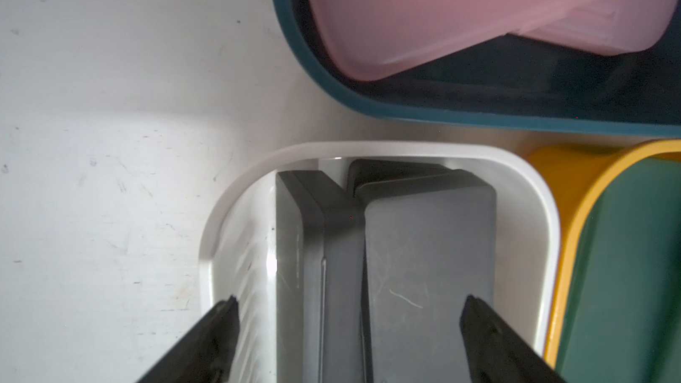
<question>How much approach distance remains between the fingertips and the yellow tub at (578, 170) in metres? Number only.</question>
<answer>0.065</answer>
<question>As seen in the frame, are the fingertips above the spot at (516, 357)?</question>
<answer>yes</answer>
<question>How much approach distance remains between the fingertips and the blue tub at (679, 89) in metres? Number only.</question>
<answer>0.098</answer>
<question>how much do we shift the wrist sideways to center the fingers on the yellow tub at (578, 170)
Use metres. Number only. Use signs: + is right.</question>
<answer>0.118</answer>
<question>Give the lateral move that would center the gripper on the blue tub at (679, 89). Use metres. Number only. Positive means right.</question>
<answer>0.190</answer>
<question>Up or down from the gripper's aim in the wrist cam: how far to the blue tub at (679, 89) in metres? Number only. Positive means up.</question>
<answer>0.044</answer>
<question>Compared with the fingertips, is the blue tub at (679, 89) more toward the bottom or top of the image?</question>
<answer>top</answer>
